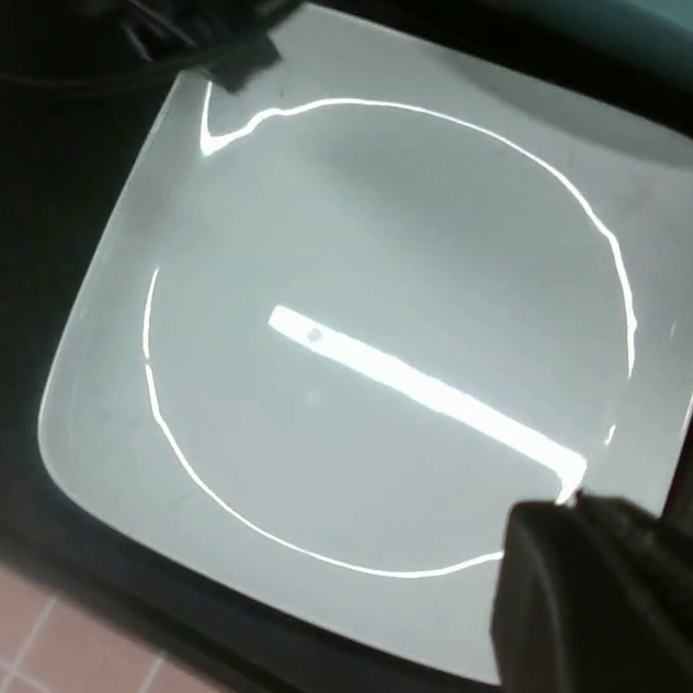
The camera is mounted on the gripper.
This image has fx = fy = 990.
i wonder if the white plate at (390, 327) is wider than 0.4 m no
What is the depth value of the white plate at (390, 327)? 0.423 m
